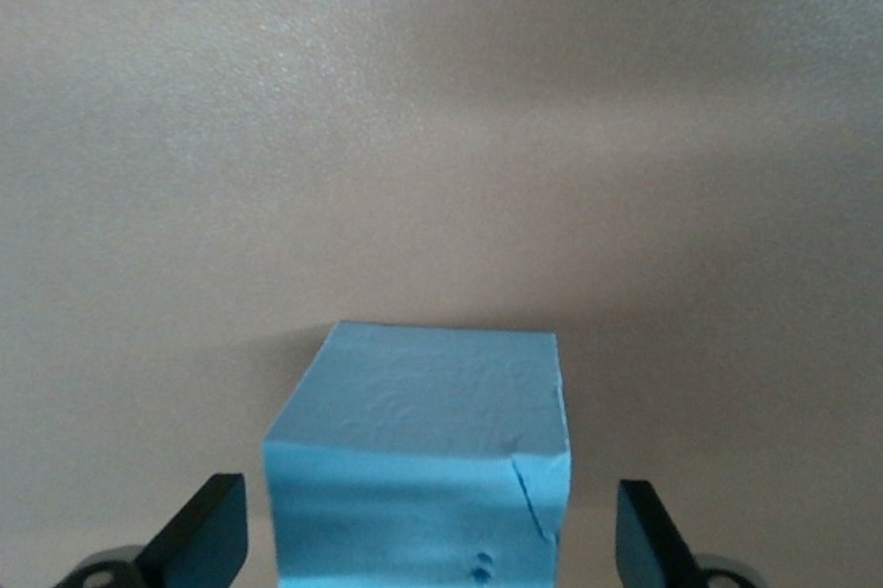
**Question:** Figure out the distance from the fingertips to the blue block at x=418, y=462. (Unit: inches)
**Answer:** It measures 2.3 in.

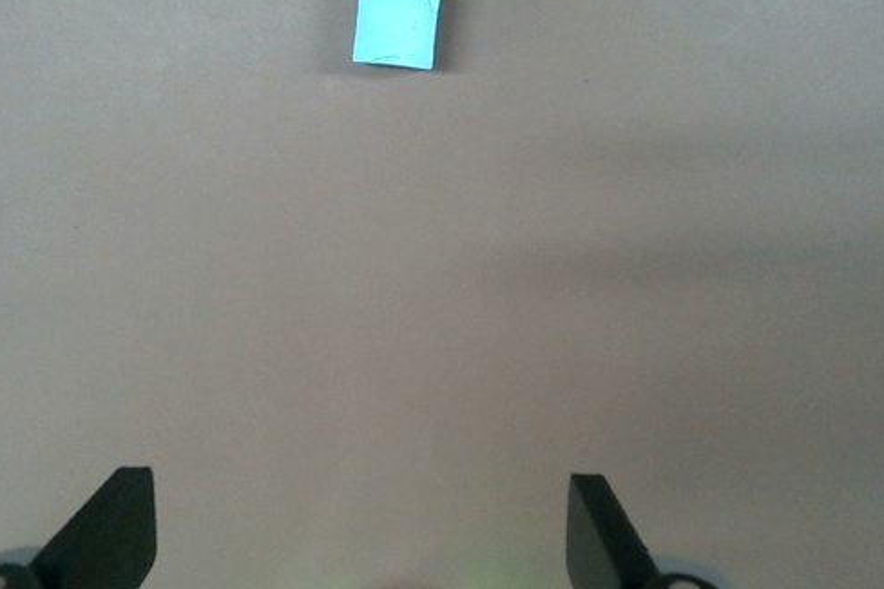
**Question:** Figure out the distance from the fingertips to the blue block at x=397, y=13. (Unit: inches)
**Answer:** It measures 17.0 in.

